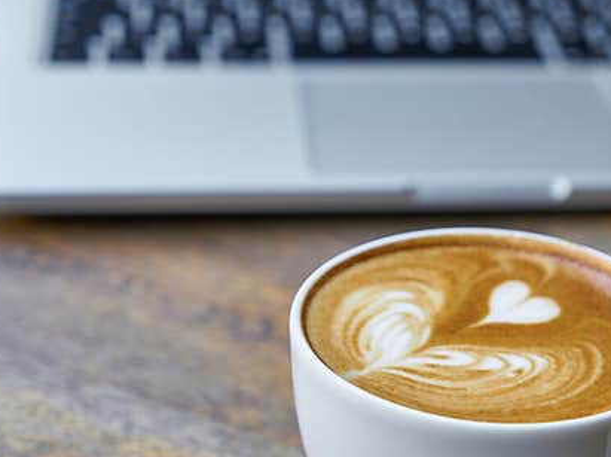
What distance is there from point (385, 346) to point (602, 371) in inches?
2.5

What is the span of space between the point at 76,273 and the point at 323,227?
110 mm

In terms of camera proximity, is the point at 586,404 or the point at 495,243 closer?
the point at 586,404

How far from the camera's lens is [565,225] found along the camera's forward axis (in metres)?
0.64

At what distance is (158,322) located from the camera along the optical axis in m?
0.57

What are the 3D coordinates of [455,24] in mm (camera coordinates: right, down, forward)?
(78, -105, 738)

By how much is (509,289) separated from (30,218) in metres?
0.26

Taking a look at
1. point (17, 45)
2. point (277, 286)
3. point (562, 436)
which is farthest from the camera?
point (17, 45)

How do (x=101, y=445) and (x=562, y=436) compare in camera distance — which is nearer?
(x=562, y=436)

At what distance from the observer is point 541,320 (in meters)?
0.43

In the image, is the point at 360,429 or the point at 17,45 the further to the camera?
the point at 17,45

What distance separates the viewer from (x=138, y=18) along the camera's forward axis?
73 cm

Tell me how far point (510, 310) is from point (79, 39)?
35cm

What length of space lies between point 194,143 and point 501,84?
0.52 feet

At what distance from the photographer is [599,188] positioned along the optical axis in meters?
0.63

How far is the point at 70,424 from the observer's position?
0.50 metres

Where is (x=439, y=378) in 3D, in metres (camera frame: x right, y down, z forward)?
(0.04, 0.04, 0.40)

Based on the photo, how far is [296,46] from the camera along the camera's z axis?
714 millimetres

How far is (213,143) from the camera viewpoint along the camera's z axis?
25.3 inches

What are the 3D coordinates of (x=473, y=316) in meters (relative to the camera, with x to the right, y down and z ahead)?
(0.05, 0.03, 0.43)

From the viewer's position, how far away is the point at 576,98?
680 millimetres

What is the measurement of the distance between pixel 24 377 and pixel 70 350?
2 centimetres

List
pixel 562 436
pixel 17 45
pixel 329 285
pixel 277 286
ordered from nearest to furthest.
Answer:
pixel 562 436 → pixel 329 285 → pixel 277 286 → pixel 17 45
